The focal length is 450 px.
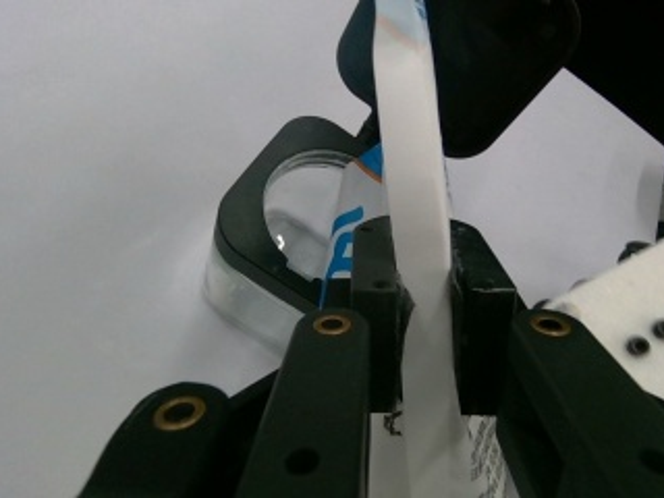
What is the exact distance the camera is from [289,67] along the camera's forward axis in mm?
305

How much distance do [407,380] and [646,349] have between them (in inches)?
2.14

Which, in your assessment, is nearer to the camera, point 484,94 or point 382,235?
point 382,235

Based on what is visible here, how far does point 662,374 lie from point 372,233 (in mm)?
70

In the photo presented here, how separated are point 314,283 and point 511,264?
18.9 centimetres

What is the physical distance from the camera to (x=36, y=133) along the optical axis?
0.234 m

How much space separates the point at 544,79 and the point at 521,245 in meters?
0.172

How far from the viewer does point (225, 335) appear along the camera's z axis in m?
0.222

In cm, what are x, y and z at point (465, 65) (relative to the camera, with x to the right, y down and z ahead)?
(5.0, -6.8, 16.4)

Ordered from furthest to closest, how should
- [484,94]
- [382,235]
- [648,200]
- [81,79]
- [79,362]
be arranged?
[648,200] > [81,79] > [79,362] > [484,94] > [382,235]

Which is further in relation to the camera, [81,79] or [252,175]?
[81,79]

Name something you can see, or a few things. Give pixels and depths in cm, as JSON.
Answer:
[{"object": "white-blue pouch", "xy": [416, 177], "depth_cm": 9.0}]

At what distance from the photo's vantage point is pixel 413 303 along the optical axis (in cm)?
8.8

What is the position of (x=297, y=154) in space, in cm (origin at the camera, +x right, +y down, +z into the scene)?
(-1.3, -3.7, 17.9)

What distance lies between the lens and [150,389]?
0.204 m

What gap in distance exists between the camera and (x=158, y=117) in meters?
0.259

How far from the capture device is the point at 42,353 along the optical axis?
0.197 meters

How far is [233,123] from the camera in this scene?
0.894 ft
